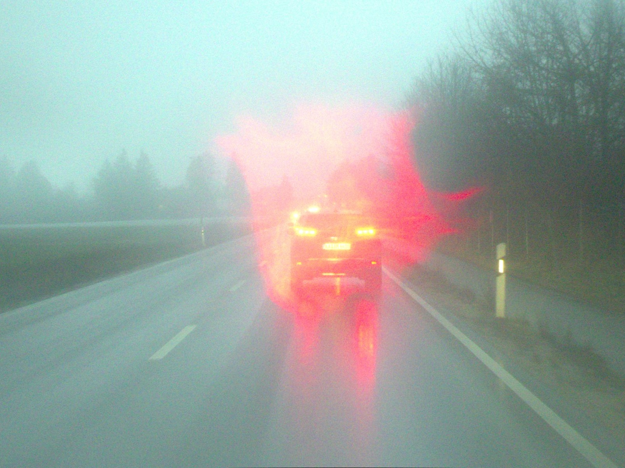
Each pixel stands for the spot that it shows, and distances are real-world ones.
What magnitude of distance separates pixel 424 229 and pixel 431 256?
540mm

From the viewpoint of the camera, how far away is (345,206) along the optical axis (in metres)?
24.5

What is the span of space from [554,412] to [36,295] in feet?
61.0

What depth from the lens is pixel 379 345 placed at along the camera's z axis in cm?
2448

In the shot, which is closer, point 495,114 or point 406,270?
point 406,270

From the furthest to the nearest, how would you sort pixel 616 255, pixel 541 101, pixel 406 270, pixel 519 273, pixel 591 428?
pixel 541 101 → pixel 616 255 → pixel 406 270 → pixel 519 273 → pixel 591 428

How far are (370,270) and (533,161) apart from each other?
89.2 ft

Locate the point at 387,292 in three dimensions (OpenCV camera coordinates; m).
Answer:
(1.37, 1.07, 24.48)

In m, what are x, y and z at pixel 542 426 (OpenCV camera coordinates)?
(1.69, 1.41, 9.81)

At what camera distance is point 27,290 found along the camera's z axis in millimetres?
27218

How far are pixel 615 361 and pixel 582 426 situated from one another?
5.16 m

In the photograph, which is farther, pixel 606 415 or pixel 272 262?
pixel 272 262

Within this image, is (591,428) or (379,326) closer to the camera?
(591,428)

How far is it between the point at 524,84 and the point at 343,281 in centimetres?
2944

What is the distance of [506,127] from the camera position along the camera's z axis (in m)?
52.3

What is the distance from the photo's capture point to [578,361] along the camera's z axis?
1445 centimetres

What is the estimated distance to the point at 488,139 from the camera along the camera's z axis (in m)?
52.8

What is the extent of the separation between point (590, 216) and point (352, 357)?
20.3m

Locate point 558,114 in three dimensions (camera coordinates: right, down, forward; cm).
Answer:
(973, -471, 5271)

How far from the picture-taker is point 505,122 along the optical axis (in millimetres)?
51081

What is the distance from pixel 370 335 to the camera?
24.5m

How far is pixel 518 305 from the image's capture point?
19.1 meters

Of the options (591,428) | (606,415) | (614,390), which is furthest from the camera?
(614,390)
